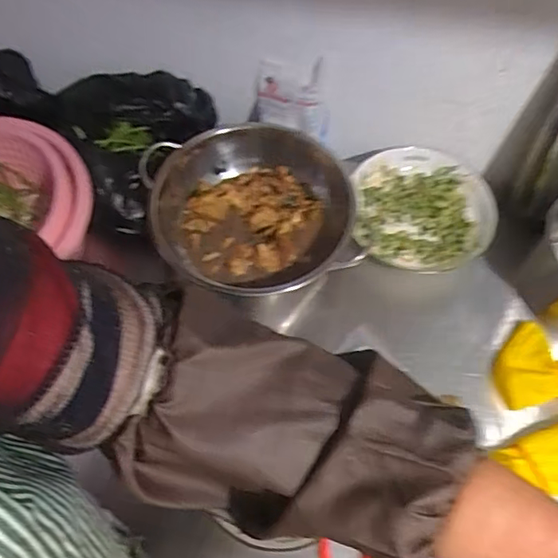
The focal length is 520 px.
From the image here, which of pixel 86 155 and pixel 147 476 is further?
pixel 86 155

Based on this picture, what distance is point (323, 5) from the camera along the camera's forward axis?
603mm

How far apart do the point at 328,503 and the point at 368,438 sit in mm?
41

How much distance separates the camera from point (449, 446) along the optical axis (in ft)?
0.918

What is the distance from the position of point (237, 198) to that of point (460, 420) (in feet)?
1.759

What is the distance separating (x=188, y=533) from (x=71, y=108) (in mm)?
600

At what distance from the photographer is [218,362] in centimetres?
29.7

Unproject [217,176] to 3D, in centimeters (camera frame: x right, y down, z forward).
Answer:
(-9.3, -15.4, 77.9)

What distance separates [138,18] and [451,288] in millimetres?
628

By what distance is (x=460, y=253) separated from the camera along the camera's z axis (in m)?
0.705

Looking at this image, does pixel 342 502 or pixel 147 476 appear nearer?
pixel 342 502

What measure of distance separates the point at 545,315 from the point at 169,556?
536 millimetres

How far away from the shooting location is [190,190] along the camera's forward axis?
77.0cm

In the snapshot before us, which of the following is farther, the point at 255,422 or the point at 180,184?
the point at 180,184

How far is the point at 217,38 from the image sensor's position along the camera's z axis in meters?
0.747

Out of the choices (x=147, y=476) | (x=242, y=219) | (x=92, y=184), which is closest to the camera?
(x=147, y=476)

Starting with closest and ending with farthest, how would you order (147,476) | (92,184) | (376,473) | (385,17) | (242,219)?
(376,473)
(147,476)
(385,17)
(92,184)
(242,219)

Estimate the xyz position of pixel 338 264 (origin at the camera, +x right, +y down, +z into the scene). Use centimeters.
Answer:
(7.3, -1.8, 64.1)

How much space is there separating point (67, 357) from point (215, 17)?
61.2 centimetres

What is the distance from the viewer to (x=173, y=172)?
0.759 meters

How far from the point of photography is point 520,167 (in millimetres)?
742

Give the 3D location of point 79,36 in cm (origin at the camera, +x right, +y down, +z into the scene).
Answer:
(-33.8, -41.1, 87.7)

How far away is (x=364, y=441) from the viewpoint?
284 mm
